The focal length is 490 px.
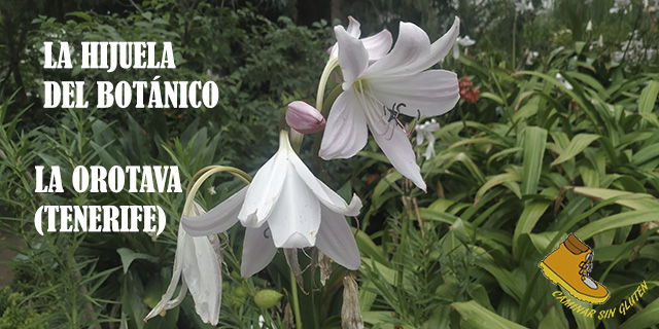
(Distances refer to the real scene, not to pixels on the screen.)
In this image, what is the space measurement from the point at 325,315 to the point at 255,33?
3.02 meters

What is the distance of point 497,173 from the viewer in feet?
9.04

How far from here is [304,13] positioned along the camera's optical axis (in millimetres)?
6141

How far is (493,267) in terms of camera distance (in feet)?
5.96

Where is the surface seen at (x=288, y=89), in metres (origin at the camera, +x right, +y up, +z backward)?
(-0.37, 0.67, -4.47)

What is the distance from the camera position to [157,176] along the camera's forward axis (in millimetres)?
1152

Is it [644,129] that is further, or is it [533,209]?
[644,129]

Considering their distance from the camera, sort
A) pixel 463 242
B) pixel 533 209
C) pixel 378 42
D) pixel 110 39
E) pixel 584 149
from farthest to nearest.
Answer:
pixel 110 39 > pixel 584 149 > pixel 533 209 > pixel 463 242 > pixel 378 42

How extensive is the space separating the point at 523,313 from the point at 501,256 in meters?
0.30

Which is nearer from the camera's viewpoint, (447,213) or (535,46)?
(447,213)

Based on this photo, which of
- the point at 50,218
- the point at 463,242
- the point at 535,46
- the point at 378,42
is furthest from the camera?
the point at 535,46

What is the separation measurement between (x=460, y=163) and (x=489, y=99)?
1.02 metres

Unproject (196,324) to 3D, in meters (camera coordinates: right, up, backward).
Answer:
(-0.50, -0.60, -1.85)

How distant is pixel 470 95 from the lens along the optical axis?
3.24m

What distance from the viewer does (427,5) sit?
492 centimetres

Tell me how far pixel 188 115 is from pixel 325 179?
10.9 feet

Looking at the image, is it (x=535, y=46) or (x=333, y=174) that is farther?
(x=535, y=46)

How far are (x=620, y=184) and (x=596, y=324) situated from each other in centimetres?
86

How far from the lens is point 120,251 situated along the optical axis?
6.27ft

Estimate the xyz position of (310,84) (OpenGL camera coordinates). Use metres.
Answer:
(-0.16, 0.68, -4.23)

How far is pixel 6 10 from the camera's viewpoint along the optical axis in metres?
4.22

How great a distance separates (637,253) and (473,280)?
1.86ft

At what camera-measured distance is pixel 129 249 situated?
2.02 m
